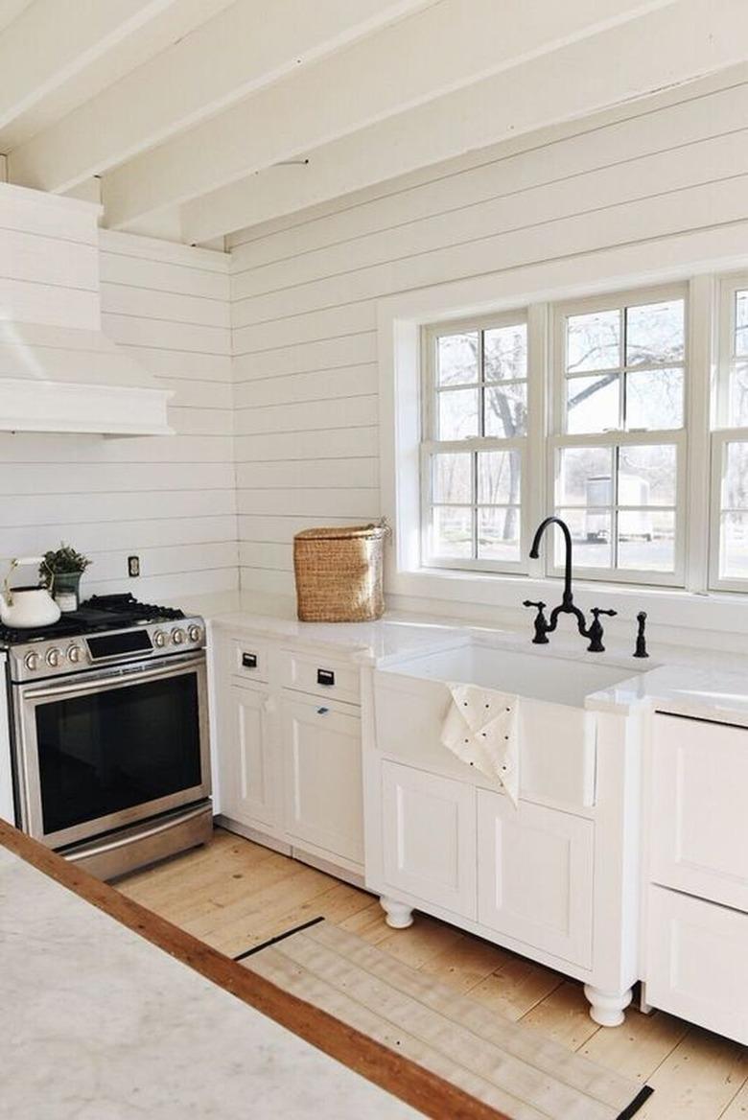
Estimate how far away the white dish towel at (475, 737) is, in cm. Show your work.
Endpoints: (512, 696), (512, 804)
Actual size ≈ 29.7 cm
Apparent size = 804 - 696 = 108 px
Focal length ≈ 880 px
Depth = focal length · actual size / apparent size = 880 · 29.7 / 108 = 242.0 cm
